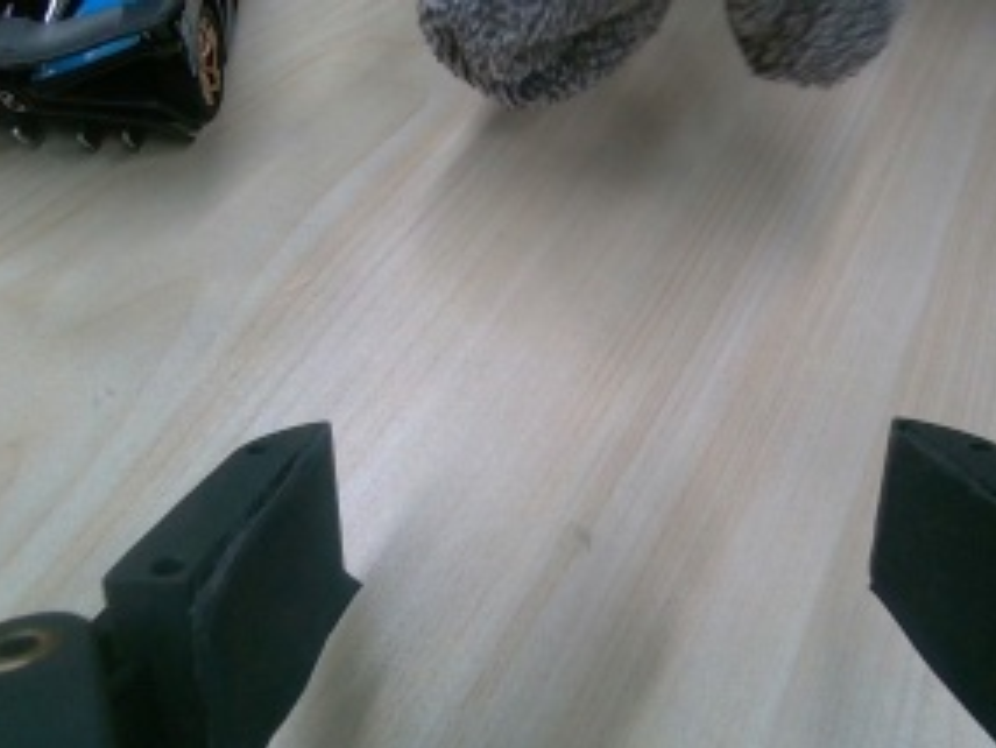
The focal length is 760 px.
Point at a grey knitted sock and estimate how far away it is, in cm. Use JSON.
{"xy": [532, 50], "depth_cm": 14.8}
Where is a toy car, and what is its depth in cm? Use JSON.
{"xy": [96, 68], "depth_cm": 13.3}
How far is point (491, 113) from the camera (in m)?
0.181
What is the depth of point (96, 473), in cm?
12.5
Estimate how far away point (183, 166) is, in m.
0.158
